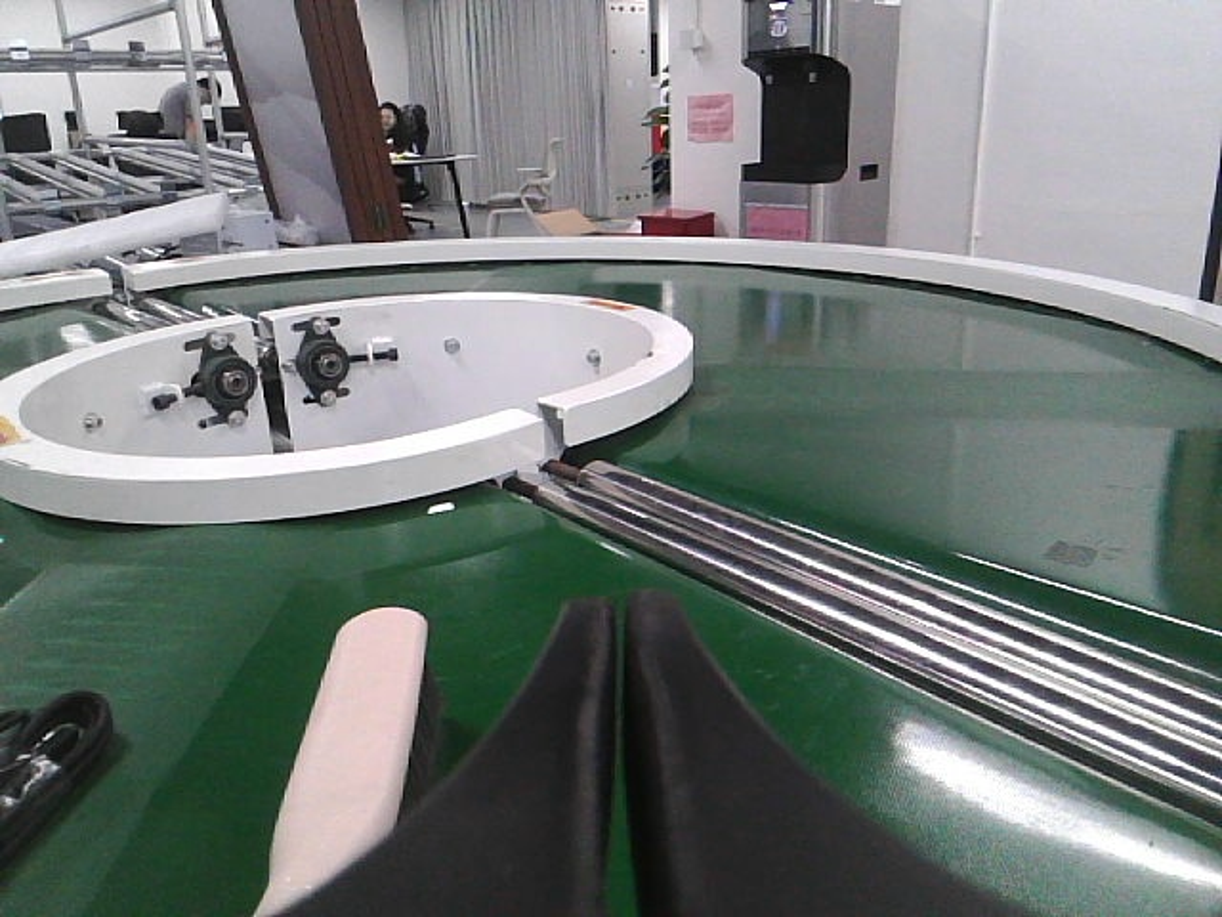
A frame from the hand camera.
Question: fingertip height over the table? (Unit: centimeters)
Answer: 19.1 cm

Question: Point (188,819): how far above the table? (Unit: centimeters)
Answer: 0.0 cm

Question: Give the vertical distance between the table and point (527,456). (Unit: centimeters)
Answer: 1.6 cm

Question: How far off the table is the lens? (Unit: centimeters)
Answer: 25.9 cm

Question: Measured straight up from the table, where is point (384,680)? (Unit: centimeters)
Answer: 5.8 cm

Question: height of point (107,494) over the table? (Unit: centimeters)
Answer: 2.6 cm

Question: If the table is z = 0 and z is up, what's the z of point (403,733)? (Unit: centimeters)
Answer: 5.6 cm

